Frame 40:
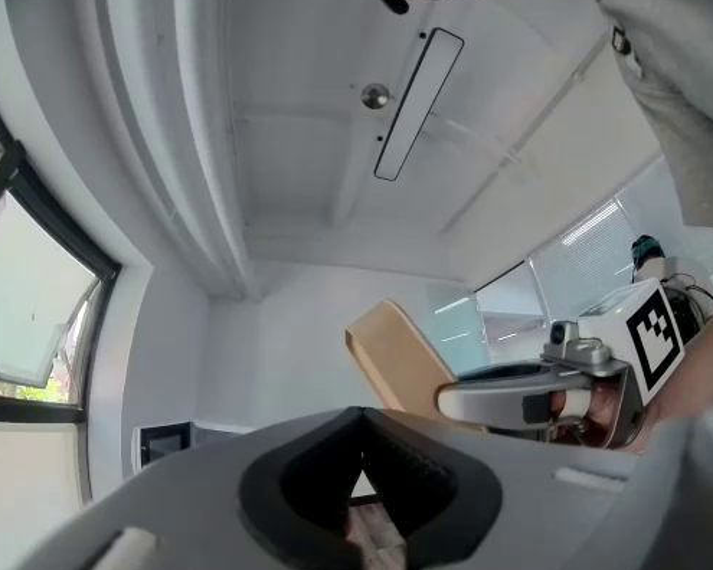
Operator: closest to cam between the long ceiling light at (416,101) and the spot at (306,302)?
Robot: The long ceiling light at (416,101).
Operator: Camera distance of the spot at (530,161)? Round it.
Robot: 6 feet.
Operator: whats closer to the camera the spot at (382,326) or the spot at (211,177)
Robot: The spot at (382,326).
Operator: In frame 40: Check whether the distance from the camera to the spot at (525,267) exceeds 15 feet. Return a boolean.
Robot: False
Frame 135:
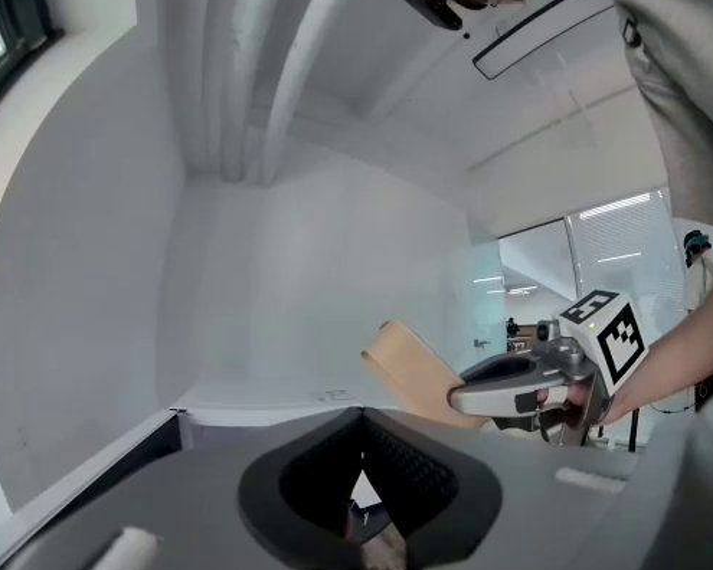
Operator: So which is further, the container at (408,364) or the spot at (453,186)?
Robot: The spot at (453,186).
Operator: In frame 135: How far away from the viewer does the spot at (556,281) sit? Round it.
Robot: 11 feet.
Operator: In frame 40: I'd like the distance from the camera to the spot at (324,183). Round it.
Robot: 8 feet.
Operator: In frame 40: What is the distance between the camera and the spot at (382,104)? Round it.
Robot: 4 feet.
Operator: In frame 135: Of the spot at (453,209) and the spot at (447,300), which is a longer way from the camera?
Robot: The spot at (453,209).
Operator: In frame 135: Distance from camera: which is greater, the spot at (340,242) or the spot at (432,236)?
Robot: The spot at (432,236).
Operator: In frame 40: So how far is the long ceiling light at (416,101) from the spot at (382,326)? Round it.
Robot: 6 feet.
